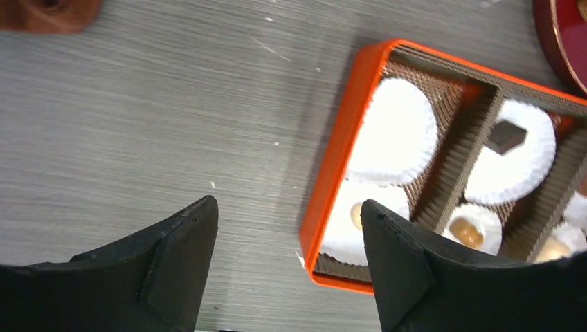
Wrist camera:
To grasp the brown cloth located at [37, 16], the jaws have to slide left.
The straight-line distance between the gripper tips and the caramel chocolate located at [508, 135] is 22.4 centimetres.
The z-distance from the camera to the brown cloth located at [37, 16] is 20.8 centimetres.
